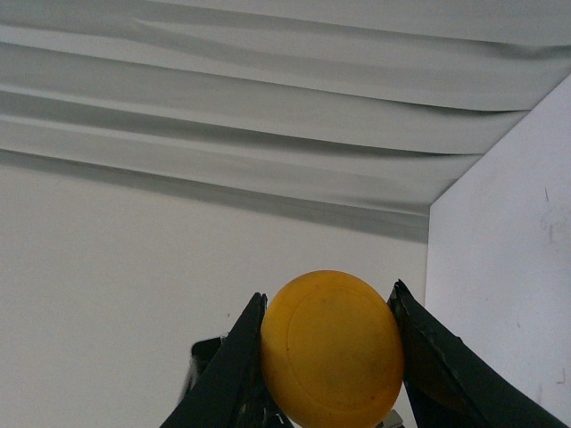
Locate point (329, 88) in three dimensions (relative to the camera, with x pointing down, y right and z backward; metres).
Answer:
(-0.173, 0.058, -0.474)

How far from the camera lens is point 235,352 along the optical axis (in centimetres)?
7.4

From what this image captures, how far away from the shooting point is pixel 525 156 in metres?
0.492

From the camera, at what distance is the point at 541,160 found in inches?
17.99

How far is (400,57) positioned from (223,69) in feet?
0.727

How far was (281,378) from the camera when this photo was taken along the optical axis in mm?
77

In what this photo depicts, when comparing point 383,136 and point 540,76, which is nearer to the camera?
point 540,76

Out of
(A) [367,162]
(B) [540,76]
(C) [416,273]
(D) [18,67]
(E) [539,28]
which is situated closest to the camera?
(E) [539,28]

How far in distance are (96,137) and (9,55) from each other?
21.7 cm

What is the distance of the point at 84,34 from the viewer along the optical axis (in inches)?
17.25

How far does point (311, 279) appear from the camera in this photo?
0.290ft

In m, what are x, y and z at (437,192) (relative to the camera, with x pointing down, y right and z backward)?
(-0.056, 0.322, -0.755)

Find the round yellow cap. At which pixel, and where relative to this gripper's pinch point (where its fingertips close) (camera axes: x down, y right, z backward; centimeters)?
(330, 349), offset (0.7, 0.2, 2.1)

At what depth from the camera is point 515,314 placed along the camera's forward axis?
464mm

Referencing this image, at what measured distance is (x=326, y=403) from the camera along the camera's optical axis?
0.075m

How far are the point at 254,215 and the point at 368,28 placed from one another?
0.537 m

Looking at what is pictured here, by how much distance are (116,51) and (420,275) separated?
715 millimetres

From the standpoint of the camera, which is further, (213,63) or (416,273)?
(416,273)
